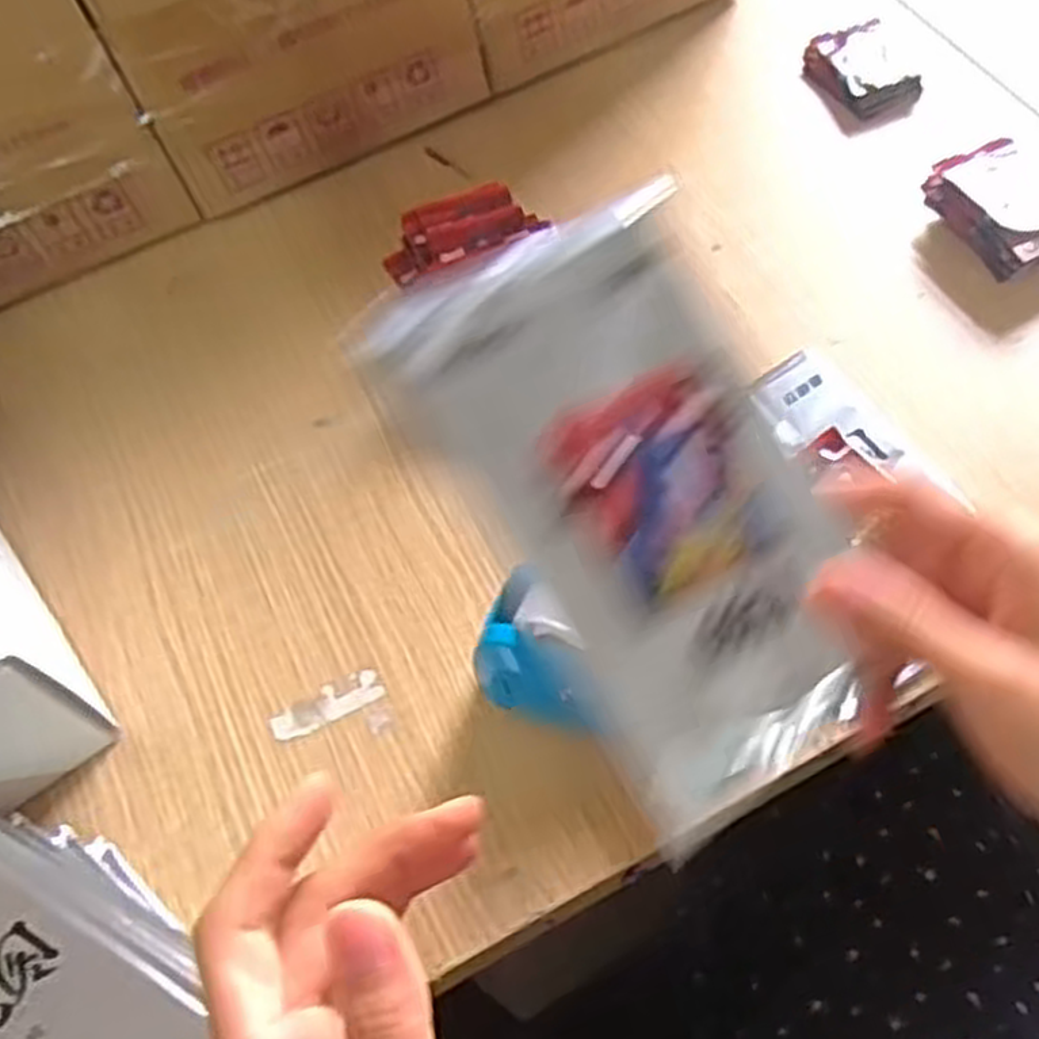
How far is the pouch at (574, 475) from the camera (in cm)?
31.8
